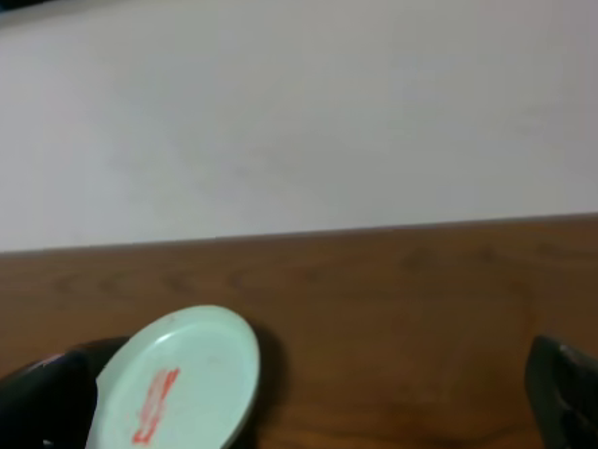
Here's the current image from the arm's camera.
**Find which of the spot at pixel (372, 418) and the spot at pixel (294, 228) lies farther from the camera.
Options: the spot at pixel (372, 418) | the spot at pixel (294, 228)**
the spot at pixel (294, 228)

**Let me know whether the spot at pixel (121, 258) is farther from the camera than 32 cm.
Options: No | Yes**
Yes

**I want to know how far the spot at pixel (288, 155) is from the camera.
Options: 111.2 cm | 60.5 cm | 204.3 cm | 375.5 cm**
60.5 cm

**So how far away from us is the spot at pixel (162, 158) in this picture?
Options: 466.2 cm | 123.2 cm | 63.4 cm | 239.7 cm**
63.4 cm

**I want to know how far the spot at pixel (396, 227) is from the spot at pixel (121, 258).
Options: 7.8 cm | 13.8 cm | 43.6 cm | 24.6 cm**
43.6 cm

**Estimate the distance that separates the spot at pixel (162, 158) and the spot at pixel (288, 155).
Options: 18.7 cm | 37.1 cm**
18.7 cm

